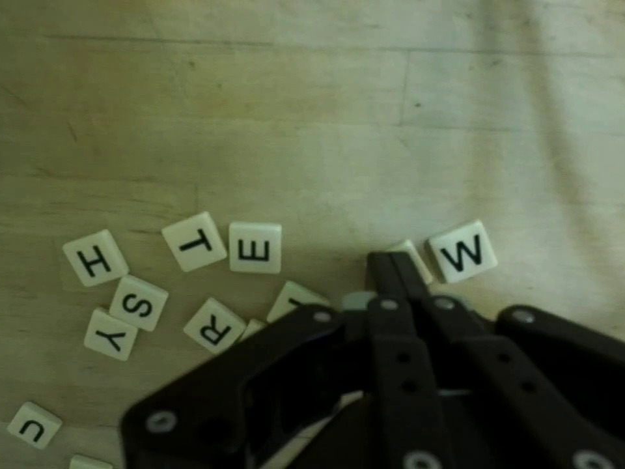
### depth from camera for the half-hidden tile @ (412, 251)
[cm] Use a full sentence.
Measured from the camera, the half-hidden tile @ (412, 251) is 17.3 centimetres away.

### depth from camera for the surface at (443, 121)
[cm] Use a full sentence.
Measured from the camera, the surface at (443, 121) is 15.6 centimetres away.

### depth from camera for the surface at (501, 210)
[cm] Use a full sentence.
Measured from the camera, the surface at (501, 210) is 16.6 centimetres away.

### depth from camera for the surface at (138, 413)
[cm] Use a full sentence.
Measured from the camera, the surface at (138, 413) is 8.6 centimetres away.

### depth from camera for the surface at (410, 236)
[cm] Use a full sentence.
Measured from the camera, the surface at (410, 236) is 17.1 centimetres away.

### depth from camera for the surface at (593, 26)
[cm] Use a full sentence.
Measured from the camera, the surface at (593, 26) is 14.4 centimetres away.

